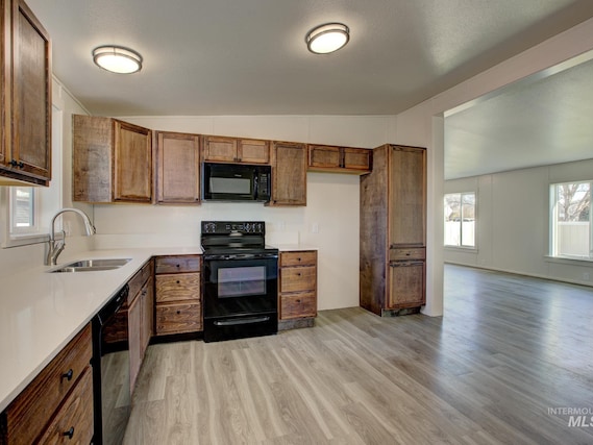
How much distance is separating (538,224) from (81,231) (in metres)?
8.37

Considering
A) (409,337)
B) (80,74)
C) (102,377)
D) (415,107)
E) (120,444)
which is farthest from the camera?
(415,107)

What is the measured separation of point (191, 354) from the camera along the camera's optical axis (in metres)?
2.62

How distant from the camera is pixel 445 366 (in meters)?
2.48

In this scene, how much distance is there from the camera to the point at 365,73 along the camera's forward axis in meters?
2.80

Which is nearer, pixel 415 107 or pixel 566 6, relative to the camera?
pixel 566 6

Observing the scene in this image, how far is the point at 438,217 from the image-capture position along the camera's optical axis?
3.67 metres

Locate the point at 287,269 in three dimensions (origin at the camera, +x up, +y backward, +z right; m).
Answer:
(-0.52, -3.22, -0.11)

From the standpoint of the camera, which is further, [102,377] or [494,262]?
[494,262]

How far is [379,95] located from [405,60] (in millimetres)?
740

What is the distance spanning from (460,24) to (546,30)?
2.42ft

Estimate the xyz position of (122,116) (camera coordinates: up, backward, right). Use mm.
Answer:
(1232, -3333, -2022)

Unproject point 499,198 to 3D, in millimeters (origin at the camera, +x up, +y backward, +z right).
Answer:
(592, -7334, 5003)

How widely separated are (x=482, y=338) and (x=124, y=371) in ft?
10.7

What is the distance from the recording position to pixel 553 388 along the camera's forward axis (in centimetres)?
218

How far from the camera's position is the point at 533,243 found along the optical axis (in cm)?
667

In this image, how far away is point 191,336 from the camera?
2922 mm

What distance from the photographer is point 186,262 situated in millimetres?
2860

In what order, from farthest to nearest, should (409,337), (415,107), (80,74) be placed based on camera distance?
(415,107) → (409,337) → (80,74)

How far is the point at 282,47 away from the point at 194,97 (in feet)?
3.97

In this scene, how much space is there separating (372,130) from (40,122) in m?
3.68

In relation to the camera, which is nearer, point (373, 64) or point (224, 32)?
point (224, 32)

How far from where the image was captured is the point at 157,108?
322 cm
